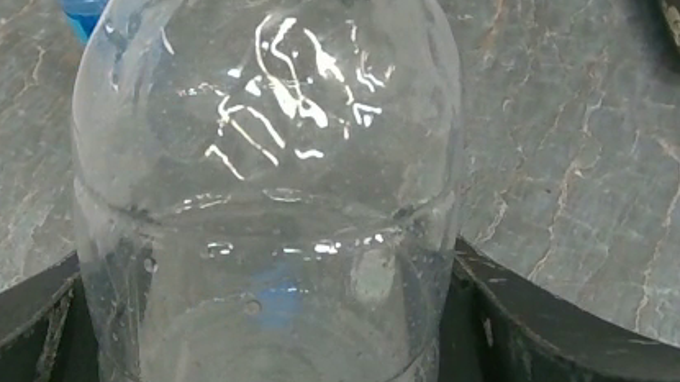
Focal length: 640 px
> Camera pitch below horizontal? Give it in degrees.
62
